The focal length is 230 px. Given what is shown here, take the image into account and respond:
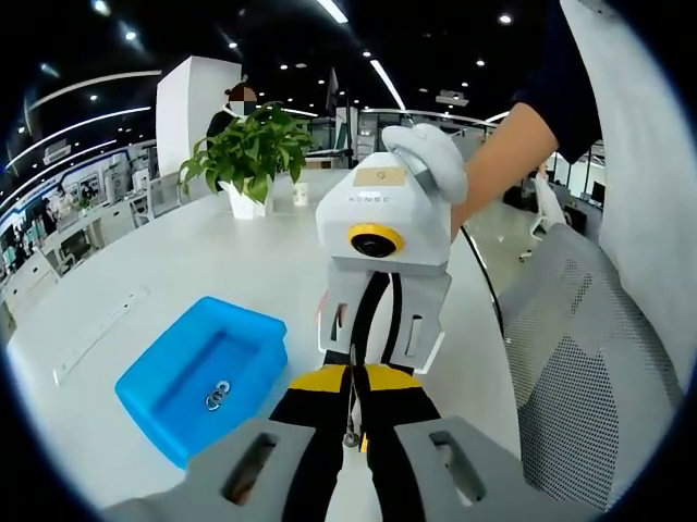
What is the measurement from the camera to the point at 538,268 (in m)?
0.249

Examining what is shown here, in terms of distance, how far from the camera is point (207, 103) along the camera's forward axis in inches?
83.53

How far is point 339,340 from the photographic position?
14.6 centimetres

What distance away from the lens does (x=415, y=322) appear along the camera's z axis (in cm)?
13.9

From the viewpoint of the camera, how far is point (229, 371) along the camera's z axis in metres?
0.200

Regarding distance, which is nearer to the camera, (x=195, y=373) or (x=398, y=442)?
(x=398, y=442)

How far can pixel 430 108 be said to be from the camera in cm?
459.8

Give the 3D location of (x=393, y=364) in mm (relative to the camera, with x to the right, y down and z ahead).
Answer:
(25, 63, 130)

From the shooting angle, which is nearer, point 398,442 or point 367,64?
point 398,442

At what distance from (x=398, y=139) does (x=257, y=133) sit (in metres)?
0.515

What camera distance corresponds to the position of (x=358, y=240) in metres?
0.111

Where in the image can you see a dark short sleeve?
(561, 98)

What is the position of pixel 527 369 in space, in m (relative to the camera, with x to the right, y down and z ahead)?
(0.212, 0.130, 0.197)

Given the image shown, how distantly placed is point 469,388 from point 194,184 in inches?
126.29

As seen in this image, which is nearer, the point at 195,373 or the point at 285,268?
the point at 195,373

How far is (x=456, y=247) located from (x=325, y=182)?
0.871 m

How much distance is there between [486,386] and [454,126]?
245.63 inches

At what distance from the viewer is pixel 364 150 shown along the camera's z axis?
5.365m
